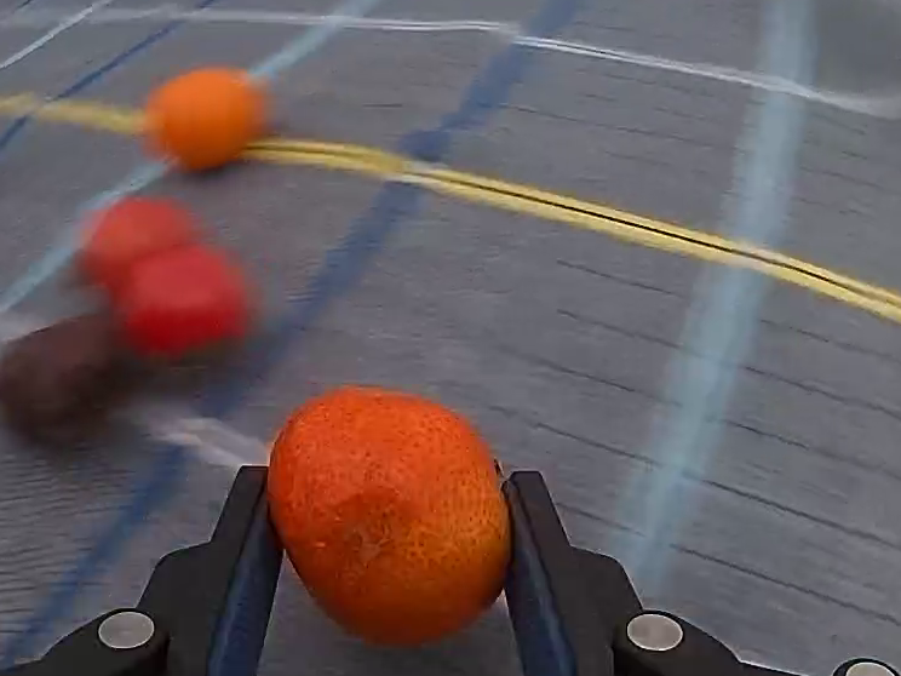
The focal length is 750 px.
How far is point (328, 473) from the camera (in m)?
0.096
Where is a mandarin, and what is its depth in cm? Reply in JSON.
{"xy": [389, 531], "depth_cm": 9.1}
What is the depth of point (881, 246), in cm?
17.9
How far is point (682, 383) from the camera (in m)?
0.161
